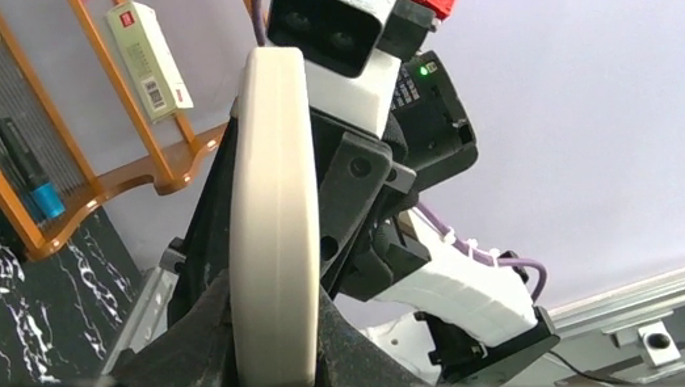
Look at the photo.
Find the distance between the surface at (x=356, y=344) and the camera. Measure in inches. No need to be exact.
4 inches
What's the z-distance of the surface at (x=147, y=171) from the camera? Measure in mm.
596 millimetres
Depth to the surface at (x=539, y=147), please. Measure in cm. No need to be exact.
78 centimetres
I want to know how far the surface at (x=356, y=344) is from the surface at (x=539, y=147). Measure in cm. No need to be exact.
74 centimetres
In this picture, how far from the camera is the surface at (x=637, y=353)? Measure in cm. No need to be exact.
87 centimetres
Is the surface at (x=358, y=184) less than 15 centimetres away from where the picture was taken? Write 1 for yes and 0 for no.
0
